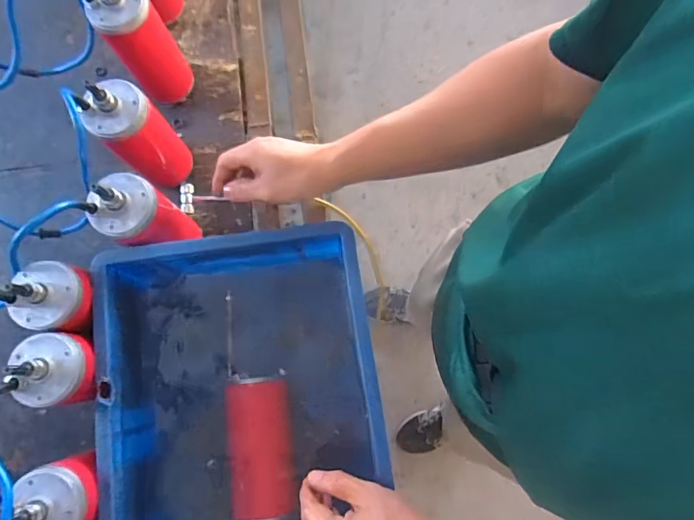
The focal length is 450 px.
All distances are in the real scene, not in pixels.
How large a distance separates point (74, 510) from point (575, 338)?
467 millimetres

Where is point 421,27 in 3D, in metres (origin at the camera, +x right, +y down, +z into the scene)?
(0.259, -0.810, 1.580)

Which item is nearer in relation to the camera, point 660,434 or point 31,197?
point 660,434

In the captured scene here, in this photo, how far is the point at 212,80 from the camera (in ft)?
2.338

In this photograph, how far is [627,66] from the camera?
263mm

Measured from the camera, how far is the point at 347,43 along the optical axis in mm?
1541

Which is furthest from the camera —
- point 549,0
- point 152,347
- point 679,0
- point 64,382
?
point 549,0

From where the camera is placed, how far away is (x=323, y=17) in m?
1.523

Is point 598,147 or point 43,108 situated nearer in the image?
point 598,147

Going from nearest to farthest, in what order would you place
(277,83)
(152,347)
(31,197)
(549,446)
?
(549,446) → (152,347) → (31,197) → (277,83)

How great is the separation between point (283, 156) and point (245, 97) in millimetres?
292

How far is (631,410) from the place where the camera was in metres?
0.244

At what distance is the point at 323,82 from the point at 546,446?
1447 mm

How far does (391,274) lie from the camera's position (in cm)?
139.5

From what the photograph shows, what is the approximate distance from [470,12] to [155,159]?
1.399 meters

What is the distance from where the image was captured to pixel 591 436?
0.905 feet

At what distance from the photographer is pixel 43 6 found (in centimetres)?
69.0

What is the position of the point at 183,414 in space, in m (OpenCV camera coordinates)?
(-0.190, 0.179, 0.527)

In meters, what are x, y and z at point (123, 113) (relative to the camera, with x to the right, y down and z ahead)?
(-0.253, -0.166, 0.514)

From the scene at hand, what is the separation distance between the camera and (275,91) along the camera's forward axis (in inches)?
55.51

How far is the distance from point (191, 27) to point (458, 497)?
127.4cm

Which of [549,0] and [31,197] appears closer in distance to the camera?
[31,197]

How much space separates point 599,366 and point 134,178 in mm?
476
